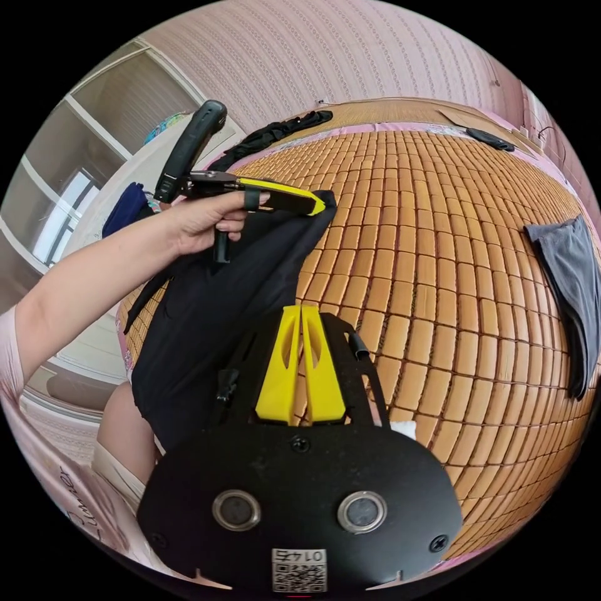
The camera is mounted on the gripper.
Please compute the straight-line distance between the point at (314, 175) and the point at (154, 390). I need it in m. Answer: Approx. 0.656 metres.
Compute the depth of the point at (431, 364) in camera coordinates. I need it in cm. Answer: Approx. 14.5 centimetres.
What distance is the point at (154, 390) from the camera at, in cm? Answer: Approx. 30.4 centimetres.
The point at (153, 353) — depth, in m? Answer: Approx. 0.358 metres.
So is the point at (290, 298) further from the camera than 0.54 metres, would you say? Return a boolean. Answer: False
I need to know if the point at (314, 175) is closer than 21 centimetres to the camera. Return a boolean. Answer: False
